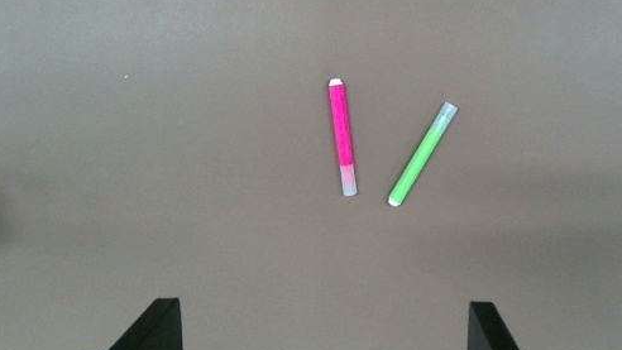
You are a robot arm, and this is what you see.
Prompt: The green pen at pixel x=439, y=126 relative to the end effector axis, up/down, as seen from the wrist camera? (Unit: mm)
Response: 25 up

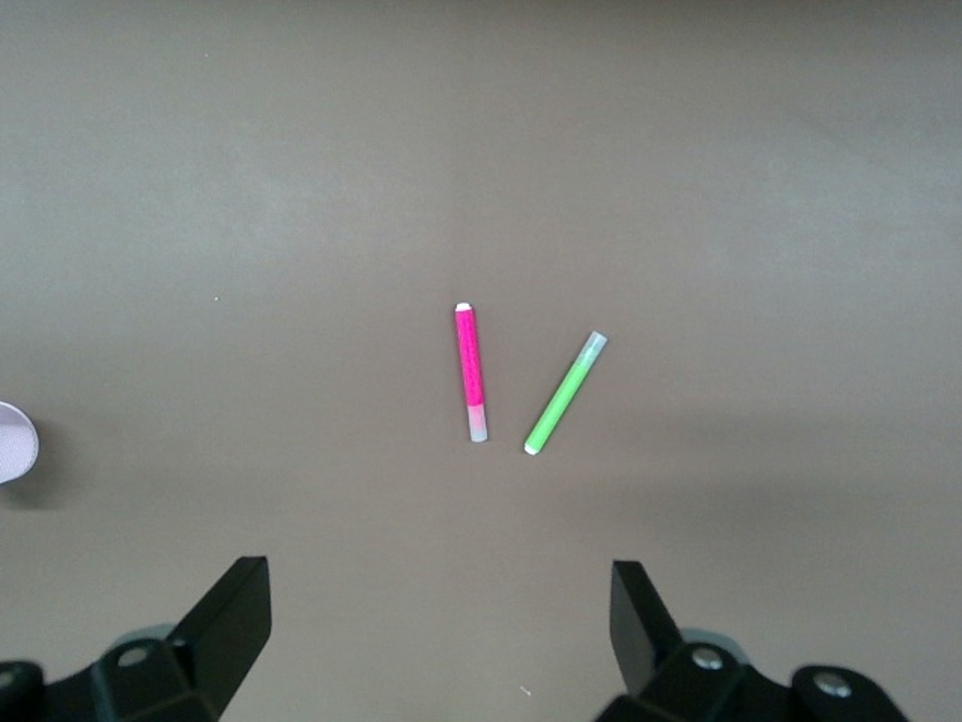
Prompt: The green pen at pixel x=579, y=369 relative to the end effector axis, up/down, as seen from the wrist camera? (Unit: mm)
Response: 9 up

